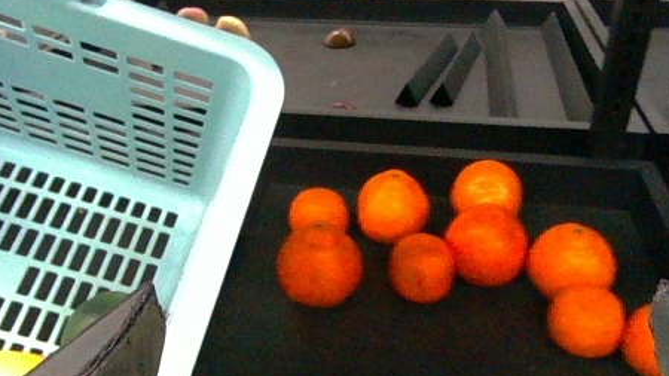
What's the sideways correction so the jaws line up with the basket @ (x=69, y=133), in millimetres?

The left-right offset of the basket with respect to the end effector is 220 mm to the left.

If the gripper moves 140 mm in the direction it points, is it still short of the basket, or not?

Yes.

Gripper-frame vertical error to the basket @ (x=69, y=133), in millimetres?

The up/down move of the end effector in its own frame that lines it up with the basket @ (x=69, y=133) is 134 mm down.

